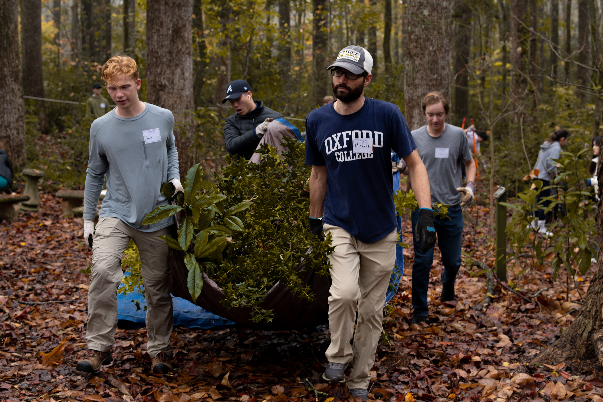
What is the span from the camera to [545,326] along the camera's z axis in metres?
4.46

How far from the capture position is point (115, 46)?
93.7 ft

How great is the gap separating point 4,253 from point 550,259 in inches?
287

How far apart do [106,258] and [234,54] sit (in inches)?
476

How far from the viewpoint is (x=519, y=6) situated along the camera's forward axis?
47.2 feet

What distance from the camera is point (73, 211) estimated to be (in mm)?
8781

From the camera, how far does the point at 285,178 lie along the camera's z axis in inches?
145

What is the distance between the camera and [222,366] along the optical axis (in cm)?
358

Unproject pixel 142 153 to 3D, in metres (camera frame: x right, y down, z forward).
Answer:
(-1.08, -0.32, 3.35)

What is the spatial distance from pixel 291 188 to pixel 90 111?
10.4 metres

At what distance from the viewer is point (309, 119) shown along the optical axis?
10.3ft

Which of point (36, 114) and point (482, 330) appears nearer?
point (482, 330)

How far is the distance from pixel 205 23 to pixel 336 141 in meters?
12.4

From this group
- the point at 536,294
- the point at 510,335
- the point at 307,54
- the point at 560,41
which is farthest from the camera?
the point at 307,54

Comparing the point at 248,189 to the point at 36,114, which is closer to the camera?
the point at 248,189

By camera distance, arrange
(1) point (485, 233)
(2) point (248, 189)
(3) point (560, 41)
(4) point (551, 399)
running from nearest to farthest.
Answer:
(4) point (551, 399), (2) point (248, 189), (1) point (485, 233), (3) point (560, 41)

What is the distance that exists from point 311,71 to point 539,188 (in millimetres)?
16445

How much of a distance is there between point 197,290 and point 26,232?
583 cm

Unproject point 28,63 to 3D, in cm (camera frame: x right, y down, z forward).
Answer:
(-797, -400, 1440)

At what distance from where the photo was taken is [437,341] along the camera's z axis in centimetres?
415

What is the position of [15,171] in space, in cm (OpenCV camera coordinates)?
(-577, -59, 995)

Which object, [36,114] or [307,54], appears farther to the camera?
[307,54]

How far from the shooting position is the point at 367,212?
9.90 ft
